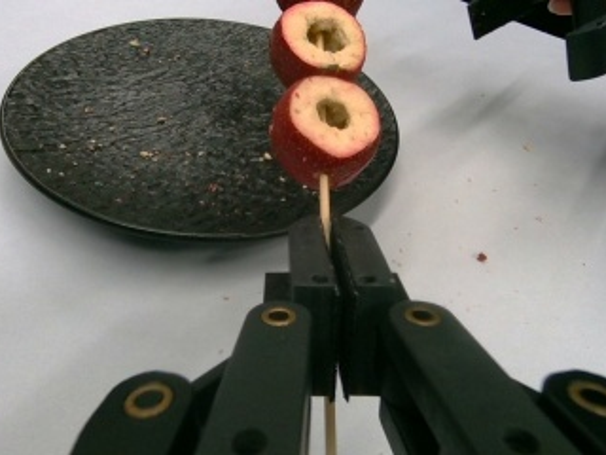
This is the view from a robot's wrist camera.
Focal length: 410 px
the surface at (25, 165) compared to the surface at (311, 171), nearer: the surface at (311, 171)
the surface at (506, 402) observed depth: 0.053 m
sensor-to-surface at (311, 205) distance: 0.192 m
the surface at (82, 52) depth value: 0.241 m
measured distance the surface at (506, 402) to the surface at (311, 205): 0.145 m
